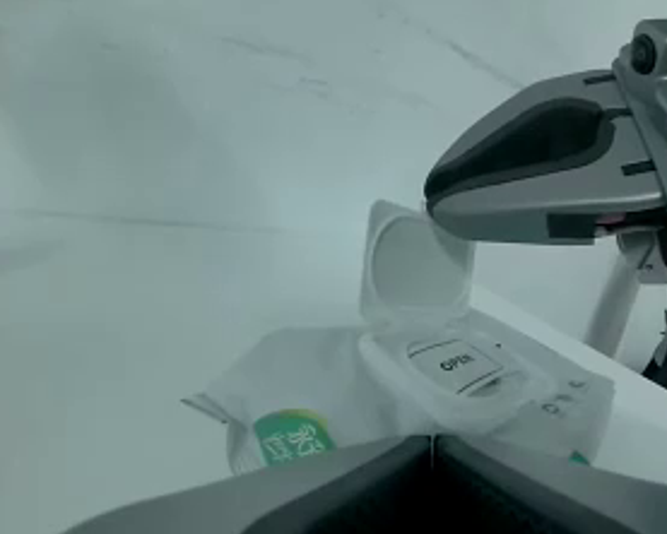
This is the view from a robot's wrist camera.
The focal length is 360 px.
### Camera-wise, the spot at [593, 123] or the spot at [550, 309], which is closer?
spot at [593, 123]

### How much distance separates the camera from the spot at [449, 13]? Measure in cm. Digits only.
48.0

### Taking 100 centimetres as the threshold, is the spot at [482, 66] beyond it from the camera? Reply YES or NO.
NO

### Between the spot at [612, 285] and the spot at [535, 80], which is further from where the shot was taken?
spot at [612, 285]

### I need the actual distance from the spot at [612, 285] to the spot at [482, 66], not the on-screen one. Measure in cm. Digits only.
113.7

### Can you tell how far the spot at [275, 248] is from the camera? Measure in cm. Digits only.
43.0

